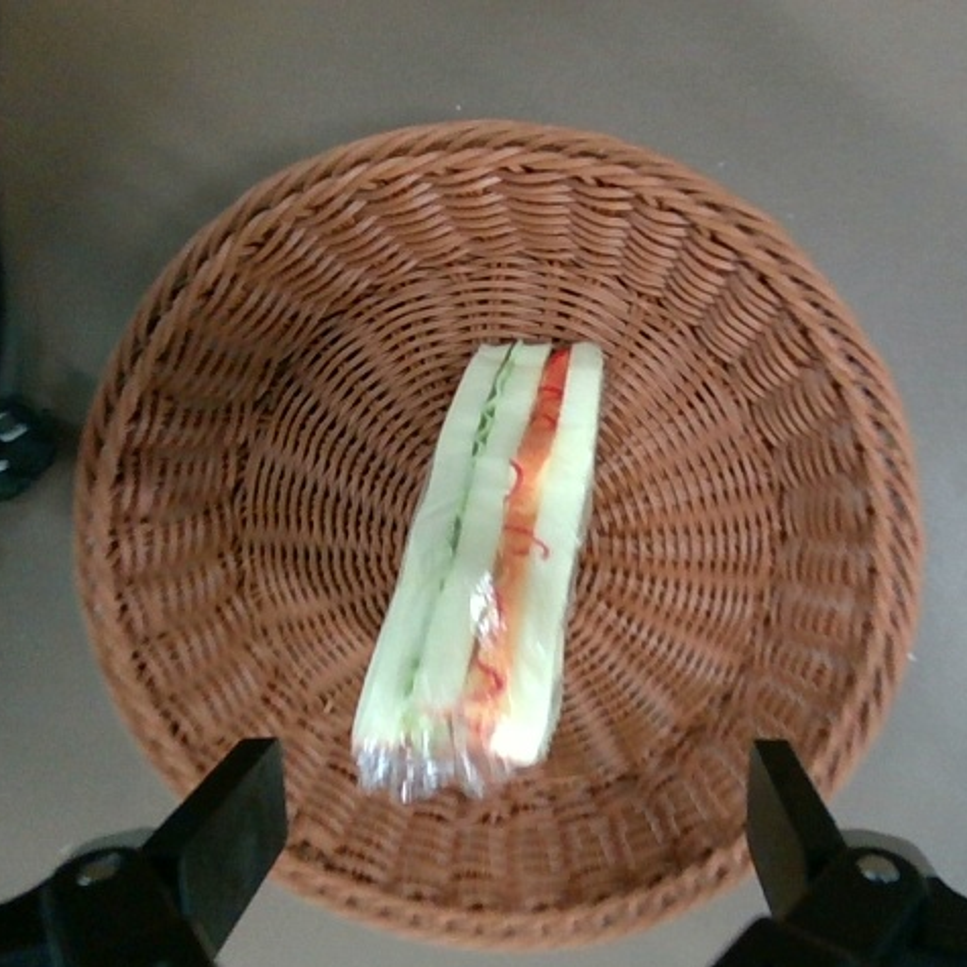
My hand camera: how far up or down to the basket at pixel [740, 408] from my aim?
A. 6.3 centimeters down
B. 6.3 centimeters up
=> B
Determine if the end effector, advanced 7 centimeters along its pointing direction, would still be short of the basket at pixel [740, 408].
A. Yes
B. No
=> A
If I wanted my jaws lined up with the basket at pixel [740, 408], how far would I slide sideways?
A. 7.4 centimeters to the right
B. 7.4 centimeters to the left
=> A
